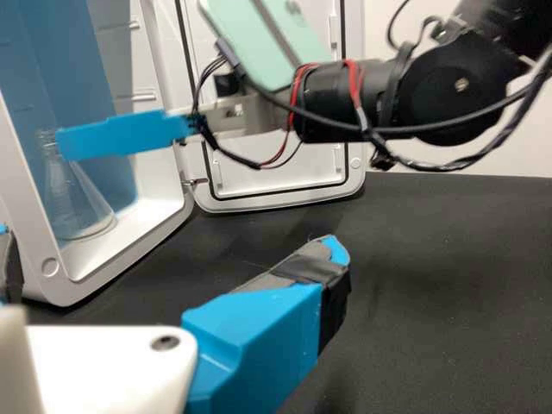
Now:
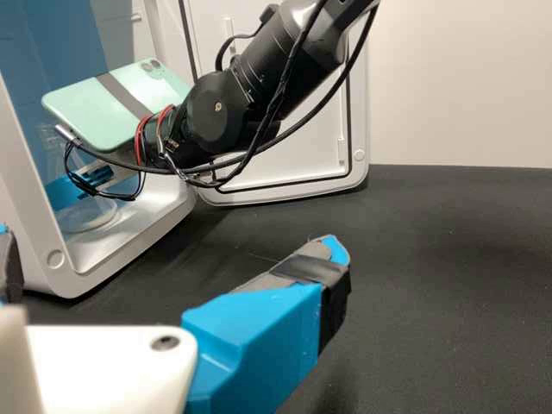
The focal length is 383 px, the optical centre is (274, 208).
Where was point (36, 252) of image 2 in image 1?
[30, 259]
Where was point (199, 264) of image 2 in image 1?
[195, 271]
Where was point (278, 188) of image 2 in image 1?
[275, 195]
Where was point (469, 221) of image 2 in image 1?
[466, 229]
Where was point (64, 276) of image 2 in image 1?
[58, 284]
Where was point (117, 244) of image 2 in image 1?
[113, 251]
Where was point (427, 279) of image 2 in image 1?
[424, 286]
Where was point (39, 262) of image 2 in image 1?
[33, 270]
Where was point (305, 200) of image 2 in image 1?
[302, 207]
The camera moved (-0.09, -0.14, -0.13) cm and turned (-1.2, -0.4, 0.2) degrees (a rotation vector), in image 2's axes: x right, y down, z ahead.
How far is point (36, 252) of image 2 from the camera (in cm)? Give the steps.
Match in image 1: (30, 259)
Lens distortion: small
Corrected for the turn = (30, 259) rotated by (1.2, 0.4, -0.2) degrees = (35, 251)
Disparity in x = 35 - 36 = -1 px, too small to triangulate
Depth by eye ≈ 36.9 cm
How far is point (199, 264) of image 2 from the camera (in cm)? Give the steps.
Match in image 1: (195, 271)
Lens distortion: small
Corrected for the turn = (195, 271) rotated by (1.2, 0.4, -0.2) degrees = (198, 263)
Disparity in x = 198 - 199 = -1 px, too small to triangulate
Depth by eye ≈ 45.5 cm
